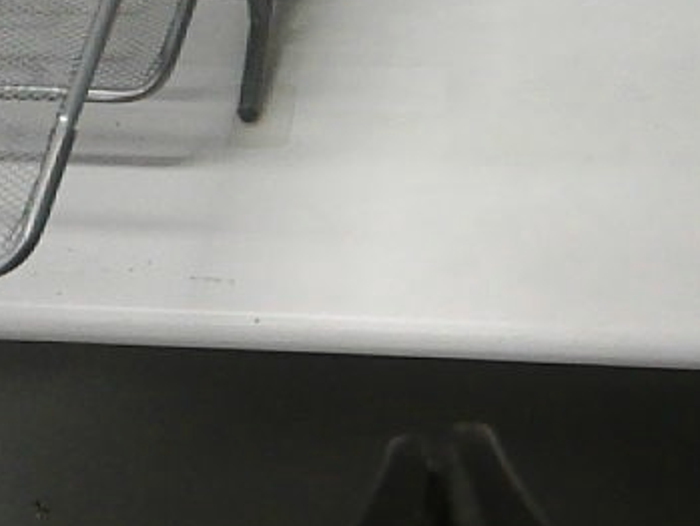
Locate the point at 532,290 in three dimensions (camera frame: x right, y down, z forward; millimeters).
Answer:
(79, 12, 420)

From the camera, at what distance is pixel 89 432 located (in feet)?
4.063

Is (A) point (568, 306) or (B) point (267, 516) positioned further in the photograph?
(B) point (267, 516)

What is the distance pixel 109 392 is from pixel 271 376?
0.214 meters

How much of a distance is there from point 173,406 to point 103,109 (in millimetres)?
740

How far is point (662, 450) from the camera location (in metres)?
1.099

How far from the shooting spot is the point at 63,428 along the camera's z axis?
1.247 metres

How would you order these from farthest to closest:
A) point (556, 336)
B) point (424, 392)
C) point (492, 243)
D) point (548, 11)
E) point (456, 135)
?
point (424, 392) > point (548, 11) > point (456, 135) > point (492, 243) > point (556, 336)

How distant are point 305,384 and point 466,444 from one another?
3.265 ft

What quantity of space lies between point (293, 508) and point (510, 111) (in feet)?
2.561

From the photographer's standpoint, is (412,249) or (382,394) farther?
(382,394)

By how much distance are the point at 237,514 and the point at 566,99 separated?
812 mm

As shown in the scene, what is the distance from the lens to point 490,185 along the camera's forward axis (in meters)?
0.452

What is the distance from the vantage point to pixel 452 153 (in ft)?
1.523

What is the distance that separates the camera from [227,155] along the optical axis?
47.7 cm

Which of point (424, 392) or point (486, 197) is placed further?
point (424, 392)

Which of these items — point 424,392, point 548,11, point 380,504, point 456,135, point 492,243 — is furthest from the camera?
point 424,392

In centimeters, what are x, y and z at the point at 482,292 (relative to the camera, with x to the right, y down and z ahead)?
(5.7, 1.3, 42.3)

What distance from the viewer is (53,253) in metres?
0.458

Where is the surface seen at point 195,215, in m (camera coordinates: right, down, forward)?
(-0.071, -0.022, 0.461)

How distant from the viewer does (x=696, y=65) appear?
477 millimetres

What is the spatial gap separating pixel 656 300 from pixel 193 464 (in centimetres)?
87.4

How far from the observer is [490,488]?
0.097m
